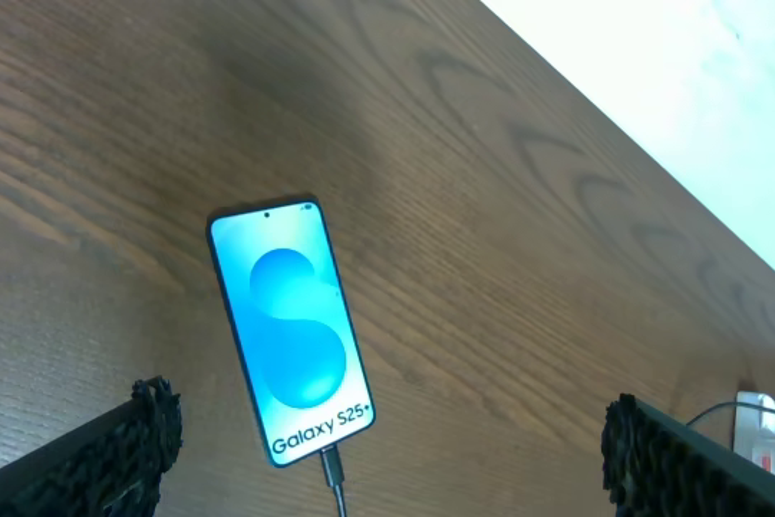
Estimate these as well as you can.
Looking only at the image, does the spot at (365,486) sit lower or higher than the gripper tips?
lower

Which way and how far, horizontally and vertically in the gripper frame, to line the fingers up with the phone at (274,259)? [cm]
left: 7.3cm, then down: 5.7cm

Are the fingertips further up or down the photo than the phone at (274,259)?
down

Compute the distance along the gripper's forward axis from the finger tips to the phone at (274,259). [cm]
19.2cm

